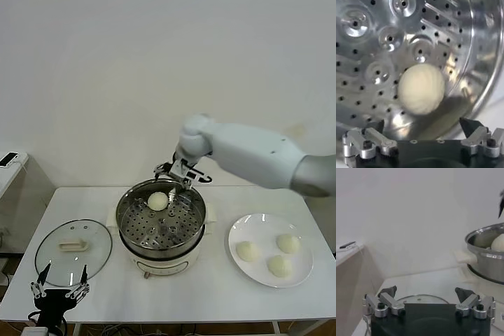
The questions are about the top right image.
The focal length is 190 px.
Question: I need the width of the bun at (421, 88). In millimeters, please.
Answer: 71 mm

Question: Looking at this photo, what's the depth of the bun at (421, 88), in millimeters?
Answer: 268 mm

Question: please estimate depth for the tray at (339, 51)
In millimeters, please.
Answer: 246 mm

